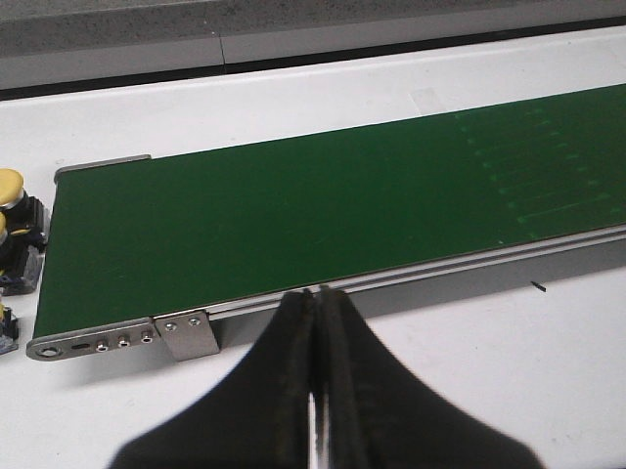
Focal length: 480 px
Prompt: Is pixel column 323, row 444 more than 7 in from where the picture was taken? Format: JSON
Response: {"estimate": false}

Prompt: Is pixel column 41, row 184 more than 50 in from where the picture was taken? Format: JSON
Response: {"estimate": false}

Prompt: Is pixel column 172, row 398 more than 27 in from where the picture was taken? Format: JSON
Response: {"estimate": false}

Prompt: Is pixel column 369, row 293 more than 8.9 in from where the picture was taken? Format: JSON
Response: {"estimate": true}

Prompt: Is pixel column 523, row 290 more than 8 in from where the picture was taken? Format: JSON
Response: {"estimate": true}

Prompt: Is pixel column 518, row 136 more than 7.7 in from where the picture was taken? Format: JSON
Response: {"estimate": true}

